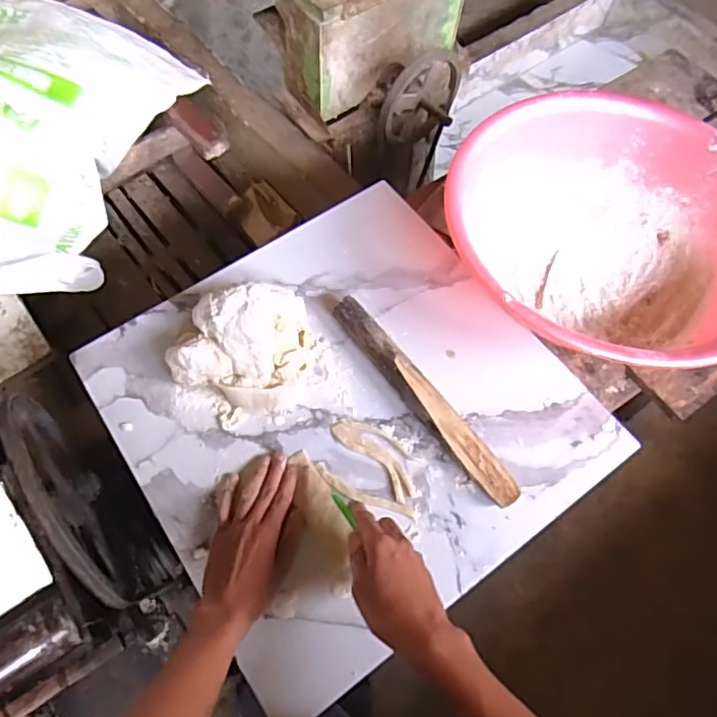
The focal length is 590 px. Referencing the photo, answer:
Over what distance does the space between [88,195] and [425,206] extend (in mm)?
586

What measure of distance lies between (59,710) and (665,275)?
0.966 metres

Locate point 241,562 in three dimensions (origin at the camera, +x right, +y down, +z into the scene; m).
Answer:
(-0.116, 0.201, 0.589)

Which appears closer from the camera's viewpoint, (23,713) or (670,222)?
(23,713)

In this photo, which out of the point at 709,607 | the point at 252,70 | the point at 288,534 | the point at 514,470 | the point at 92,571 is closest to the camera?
the point at 92,571

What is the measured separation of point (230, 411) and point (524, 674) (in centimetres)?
105.9

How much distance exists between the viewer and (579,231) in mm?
833

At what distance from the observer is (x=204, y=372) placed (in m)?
0.675

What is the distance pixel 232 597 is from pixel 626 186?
75.2cm

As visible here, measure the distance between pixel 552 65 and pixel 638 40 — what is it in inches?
12.75

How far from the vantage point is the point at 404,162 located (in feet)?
4.368

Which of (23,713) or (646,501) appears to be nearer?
(23,713)

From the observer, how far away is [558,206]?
84.2cm

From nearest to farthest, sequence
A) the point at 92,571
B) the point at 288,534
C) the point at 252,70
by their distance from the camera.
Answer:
the point at 92,571
the point at 288,534
the point at 252,70

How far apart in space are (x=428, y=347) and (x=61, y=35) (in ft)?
2.799

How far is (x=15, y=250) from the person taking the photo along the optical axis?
96.3 centimetres

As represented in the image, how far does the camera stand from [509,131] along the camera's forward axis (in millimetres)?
806

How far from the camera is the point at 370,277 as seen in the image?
79.1 centimetres

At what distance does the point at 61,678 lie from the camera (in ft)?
1.875

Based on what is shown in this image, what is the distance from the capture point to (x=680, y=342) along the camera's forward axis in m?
0.721

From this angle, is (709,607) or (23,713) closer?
(23,713)

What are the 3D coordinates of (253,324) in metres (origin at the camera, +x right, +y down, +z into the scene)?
(-0.121, -0.039, 0.678)

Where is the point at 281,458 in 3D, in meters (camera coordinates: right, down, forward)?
(-0.088, 0.112, 0.670)
